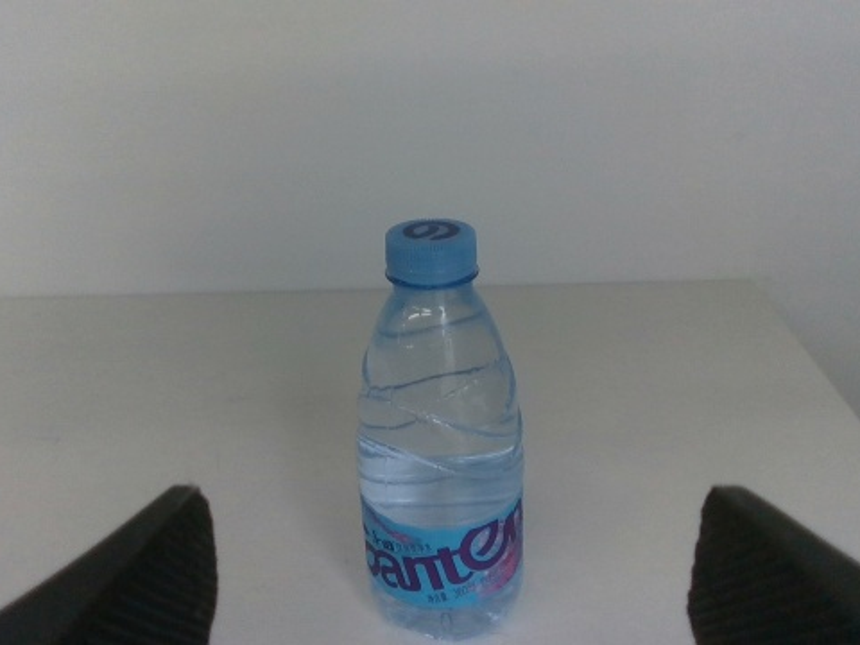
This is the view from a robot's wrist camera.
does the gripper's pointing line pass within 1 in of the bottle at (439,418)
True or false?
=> False
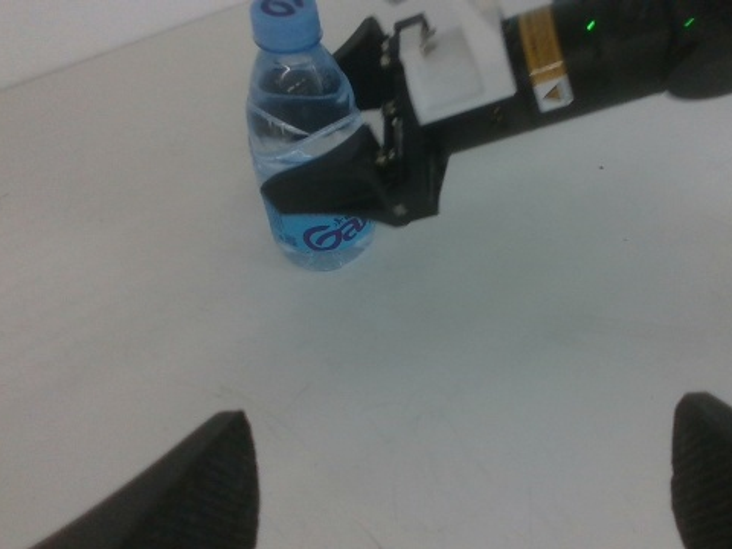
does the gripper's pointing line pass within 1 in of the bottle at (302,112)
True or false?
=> False
